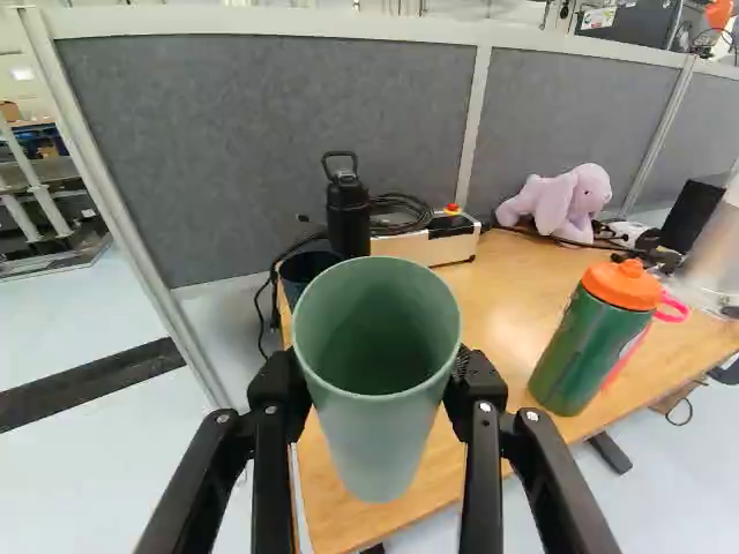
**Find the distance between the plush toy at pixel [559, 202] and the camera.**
roughly 71.1 cm

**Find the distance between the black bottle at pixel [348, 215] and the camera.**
roughly 44.6 cm

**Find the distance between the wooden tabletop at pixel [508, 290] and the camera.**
roughly 61.6 cm

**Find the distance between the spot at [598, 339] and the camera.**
roughly 29.6 cm

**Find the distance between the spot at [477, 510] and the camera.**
roughly 8.4 cm

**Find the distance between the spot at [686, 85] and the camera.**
roughly 89.4 cm

